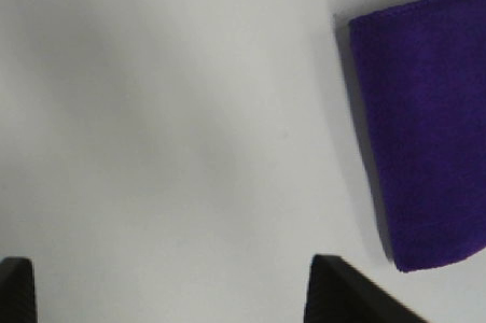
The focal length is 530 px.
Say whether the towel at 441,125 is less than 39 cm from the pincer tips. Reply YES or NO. YES
